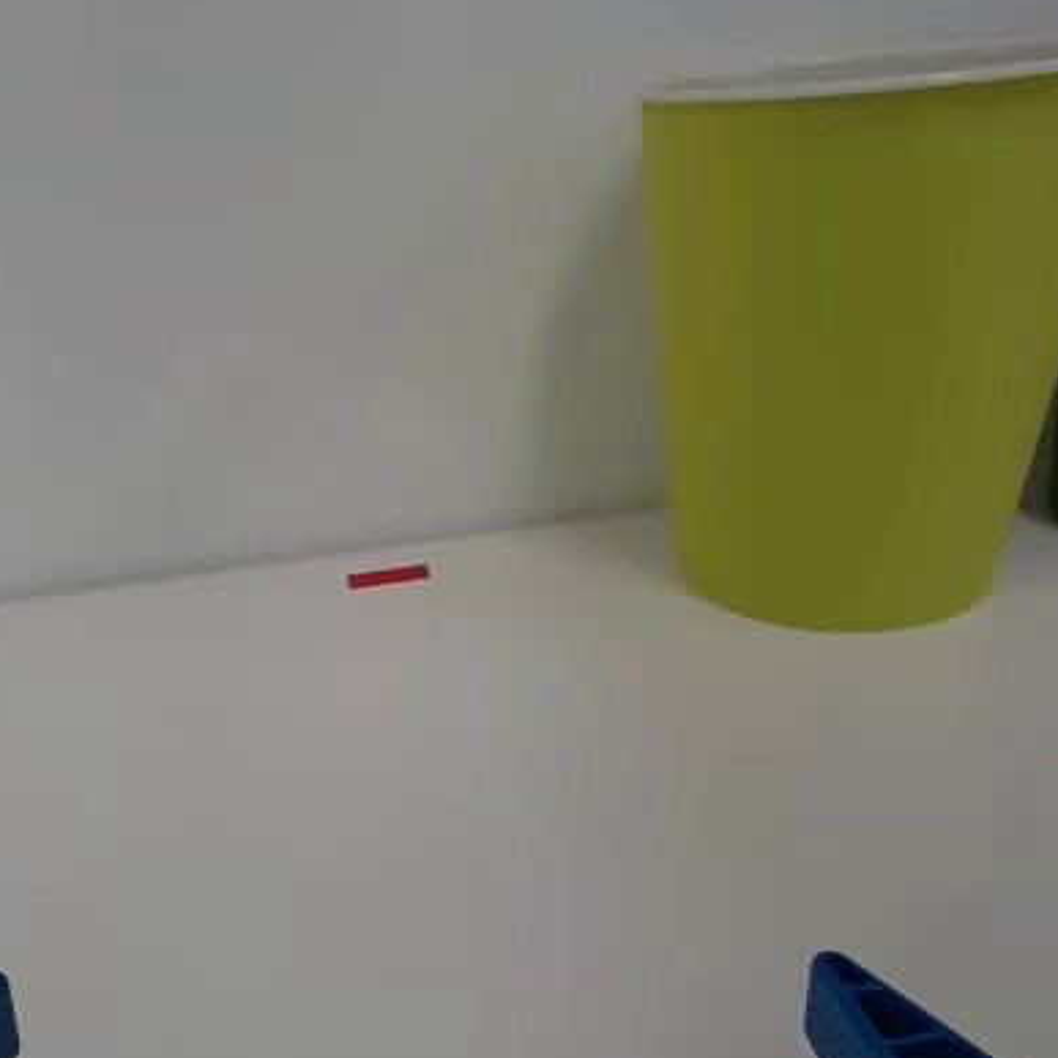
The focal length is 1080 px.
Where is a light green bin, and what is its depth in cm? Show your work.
Position in the image: (865, 329)
Endpoints: (858, 83), (893, 629)
Apparent size = √((893 − 858)² + (629 − 83)²) = 547 px
Physical size ≈ 23.4 cm
Depth = focal length × physical size ÷ apparent size = 1080 × 23.4 ÷ 547 = 46.2 cm
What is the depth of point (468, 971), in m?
0.34
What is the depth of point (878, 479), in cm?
46.0
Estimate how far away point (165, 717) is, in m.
0.49
